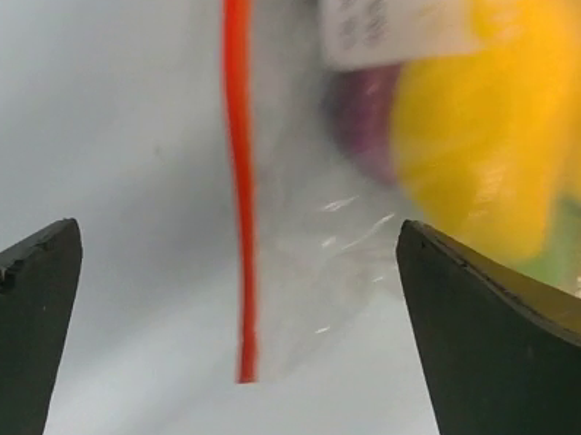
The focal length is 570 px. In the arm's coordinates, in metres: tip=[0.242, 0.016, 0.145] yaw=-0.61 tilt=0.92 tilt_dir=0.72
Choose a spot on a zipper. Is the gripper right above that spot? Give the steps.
Zipper: at (240, 107)
Going straight down, the gripper lands at: (162, 204)
Gap right in the picture ≈ 0.038 m
Gap up in the picture ≈ 0.046 m
Picture right, in the arm's axes = (cos(yaw), sin(yaw)) = (cos(-0.61), sin(-0.61)) = (0.820, -0.573)
Picture up, in the arm's axes = (-sin(yaw), cos(yaw)) = (0.573, 0.820)
Move = gap right · picture right + gap up · picture up = 0.038 · (0.820, -0.573) + 0.046 · (0.573, 0.820) = (0.058, 0.016) m
New position = tip + move = (0.242, 0.016) + (0.058, 0.016) = (0.300, 0.032) m
Length of the move = √(0.058² + 0.016²) = 0.060 m
Lined up (within 0.02 m)? 0.060 ≥ 0.02, so no
